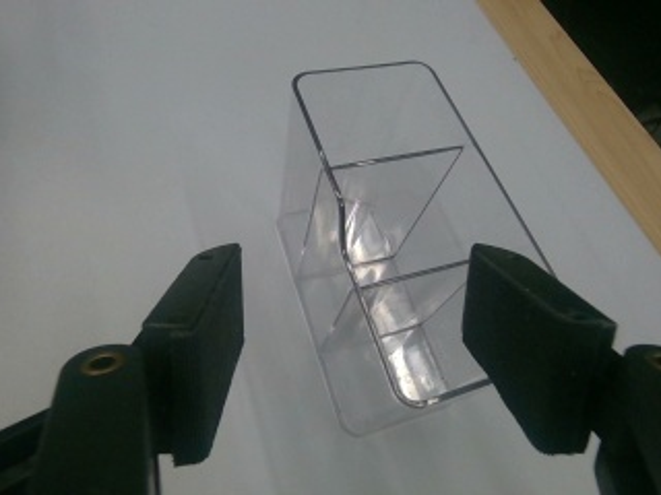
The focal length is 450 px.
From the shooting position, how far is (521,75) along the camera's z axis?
0.37 metres

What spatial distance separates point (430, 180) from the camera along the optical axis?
0.19 meters

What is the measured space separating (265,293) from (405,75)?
5.01 inches

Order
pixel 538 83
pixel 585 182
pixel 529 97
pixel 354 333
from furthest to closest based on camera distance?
1. pixel 538 83
2. pixel 529 97
3. pixel 585 182
4. pixel 354 333

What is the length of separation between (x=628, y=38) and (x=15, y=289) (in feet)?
5.61

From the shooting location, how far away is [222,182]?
26.7 cm

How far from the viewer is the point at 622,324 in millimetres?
274

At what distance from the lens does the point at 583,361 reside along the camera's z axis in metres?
0.07

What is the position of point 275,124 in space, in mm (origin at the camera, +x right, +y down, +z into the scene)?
(-37, -82, 298)

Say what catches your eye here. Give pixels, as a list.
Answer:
- container (385, 207)

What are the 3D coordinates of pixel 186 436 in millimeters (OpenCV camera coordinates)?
(-21, 27, 63)

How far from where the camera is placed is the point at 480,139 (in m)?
0.33

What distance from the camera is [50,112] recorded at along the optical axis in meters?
0.27

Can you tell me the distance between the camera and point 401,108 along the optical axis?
0.20 m

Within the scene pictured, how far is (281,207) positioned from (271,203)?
2.8cm

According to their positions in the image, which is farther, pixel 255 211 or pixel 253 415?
pixel 255 211

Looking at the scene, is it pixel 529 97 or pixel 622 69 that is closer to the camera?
pixel 529 97

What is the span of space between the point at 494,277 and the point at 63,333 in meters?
0.20
